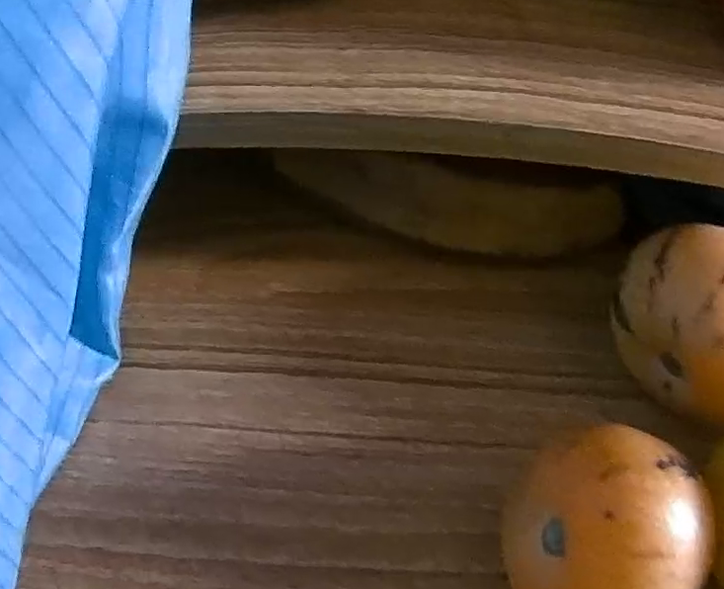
| depth of pixel (686, 210) | 0.19 metres |
| pixel (188, 180) to pixel (202, 543) depth separation | 0.06 metres |
| range pixel (60, 122) to pixel (398, 496) | 0.12 metres |
| distance camera to pixel (225, 518) | 0.18 metres |
